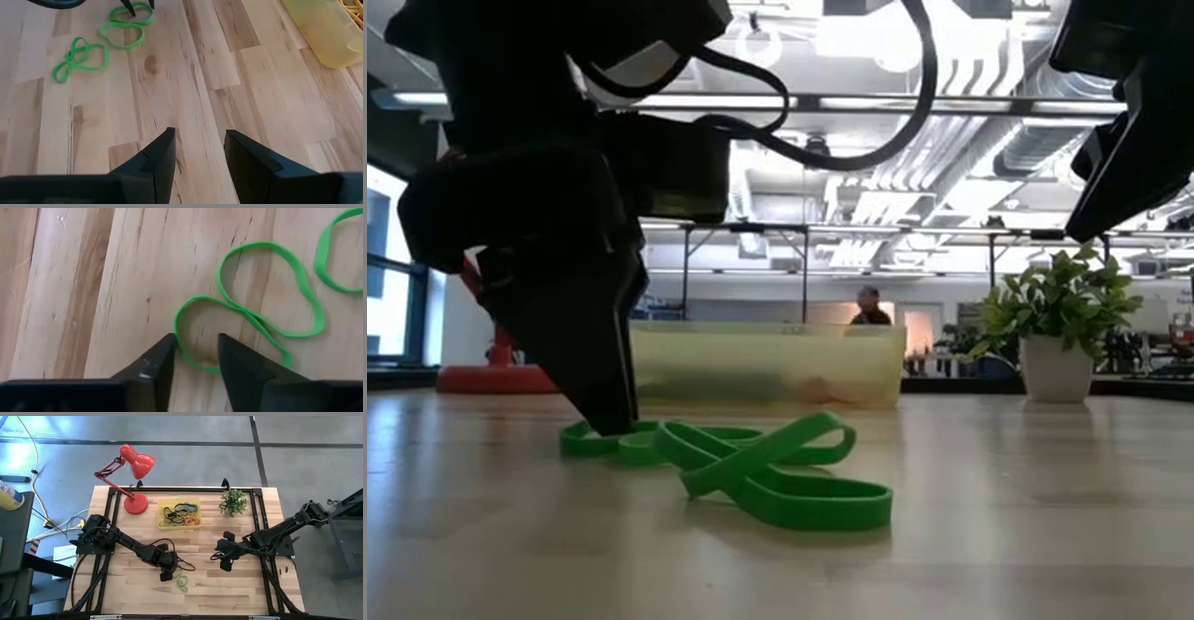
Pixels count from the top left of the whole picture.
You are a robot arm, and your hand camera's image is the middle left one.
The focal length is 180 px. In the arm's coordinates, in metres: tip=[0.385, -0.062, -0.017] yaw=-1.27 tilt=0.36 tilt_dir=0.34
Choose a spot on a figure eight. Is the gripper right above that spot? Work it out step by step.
Figure eight: pixel (256, 305)
Going straight down, the gripper lands at: (199, 343)
Offset right in the image ≈ 0.032 m
Offset up in the image ≈ 0.022 m
Image right, in the arm's axes = (cos(yaw), sin(yaw)) = (cos(-1.27), sin(-1.27)) = (0.296, -0.955)
Image up, in the arm's axes = (-sin(yaw), cos(yaw)) = (0.955, 0.296)
Move = offset right × image right + offset up × image up = 0.032 × (0.296, -0.955) + 0.022 × (0.955, 0.296) = (0.030, -0.024) m
New position = tip + move = (0.385, -0.062) + (0.030, -0.024) = (0.415, -0.086) m
Length of the move = √(0.030² + (-0.024)²) = 0.038 m
Lined up (within 0.02 m)? 0.038 ≥ 0.02, so no
